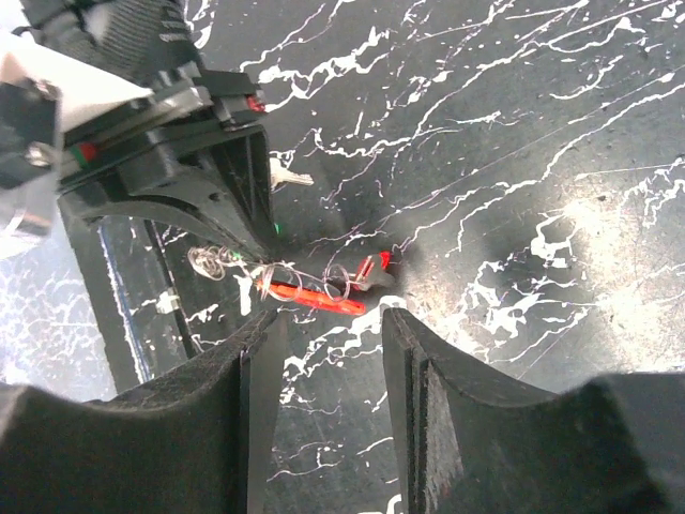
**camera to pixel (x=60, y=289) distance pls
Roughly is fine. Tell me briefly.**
Depth: 506 millimeters.

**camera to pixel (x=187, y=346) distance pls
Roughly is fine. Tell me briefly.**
Depth: 414 millimeters.

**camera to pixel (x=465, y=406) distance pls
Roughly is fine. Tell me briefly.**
Depth: 70 millimeters.

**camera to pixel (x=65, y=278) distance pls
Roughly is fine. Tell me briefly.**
Depth: 500 millimeters.

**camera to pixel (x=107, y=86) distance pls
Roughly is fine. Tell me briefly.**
Depth: 129 millimeters.

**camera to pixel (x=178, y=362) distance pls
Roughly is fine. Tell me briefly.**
Depth: 420 millimeters.

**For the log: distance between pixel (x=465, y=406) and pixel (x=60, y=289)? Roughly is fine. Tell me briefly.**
Looks like 568 millimeters.

